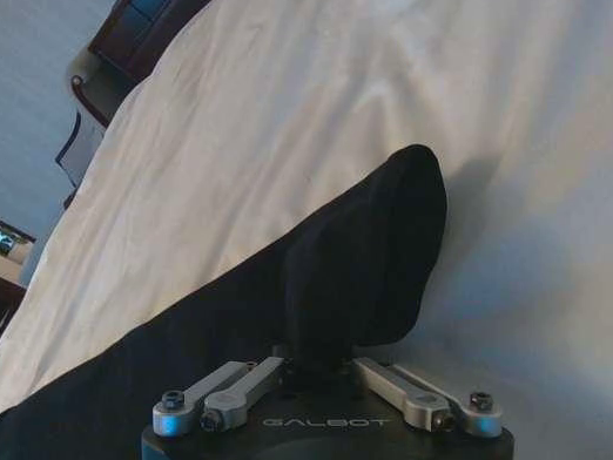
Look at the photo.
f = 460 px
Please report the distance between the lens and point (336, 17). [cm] 45.8 cm.
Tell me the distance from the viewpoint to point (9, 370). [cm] 65.0 cm.
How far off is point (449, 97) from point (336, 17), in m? 0.245 m.
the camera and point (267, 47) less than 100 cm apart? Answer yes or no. Yes.
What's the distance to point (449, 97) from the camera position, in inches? 10.2 in.
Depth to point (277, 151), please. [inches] 15.3 in.
